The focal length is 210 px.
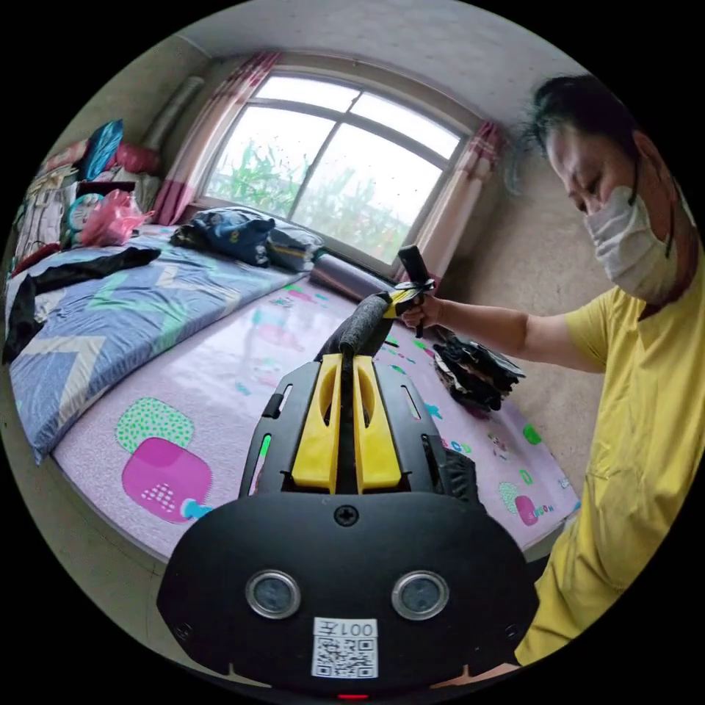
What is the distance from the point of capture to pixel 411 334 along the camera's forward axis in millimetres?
1512

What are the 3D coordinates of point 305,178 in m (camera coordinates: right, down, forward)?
(-0.539, -1.956, 1.693)

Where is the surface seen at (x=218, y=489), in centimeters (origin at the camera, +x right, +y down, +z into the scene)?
(-22.0, 20.7, 25.0)

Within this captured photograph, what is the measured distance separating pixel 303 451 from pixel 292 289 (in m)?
1.262

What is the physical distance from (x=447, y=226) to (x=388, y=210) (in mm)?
718

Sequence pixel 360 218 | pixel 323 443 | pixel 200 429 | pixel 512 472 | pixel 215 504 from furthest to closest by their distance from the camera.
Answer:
pixel 360 218 → pixel 512 472 → pixel 200 429 → pixel 215 504 → pixel 323 443

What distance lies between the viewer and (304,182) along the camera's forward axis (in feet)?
5.608

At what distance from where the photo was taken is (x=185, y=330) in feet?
1.486

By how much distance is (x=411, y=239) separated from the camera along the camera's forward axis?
1.925m

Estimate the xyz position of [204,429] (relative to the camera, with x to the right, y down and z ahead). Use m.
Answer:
(-0.287, 0.133, 0.319)

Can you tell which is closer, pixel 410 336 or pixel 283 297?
pixel 283 297

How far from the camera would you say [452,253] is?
5.345ft

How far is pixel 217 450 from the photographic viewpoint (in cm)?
30.3

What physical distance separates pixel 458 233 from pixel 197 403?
2.144m

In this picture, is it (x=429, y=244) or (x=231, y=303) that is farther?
(x=429, y=244)

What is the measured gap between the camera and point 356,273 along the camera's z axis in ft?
5.013

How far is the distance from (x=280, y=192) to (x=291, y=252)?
1286mm

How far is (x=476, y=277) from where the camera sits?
64.81 inches

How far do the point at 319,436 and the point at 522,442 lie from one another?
1207 mm

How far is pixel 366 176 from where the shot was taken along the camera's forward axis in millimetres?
1730

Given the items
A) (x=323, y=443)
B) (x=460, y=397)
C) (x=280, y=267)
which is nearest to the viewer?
(x=323, y=443)

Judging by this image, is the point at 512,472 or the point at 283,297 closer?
the point at 512,472

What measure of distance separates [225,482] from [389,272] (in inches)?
87.01
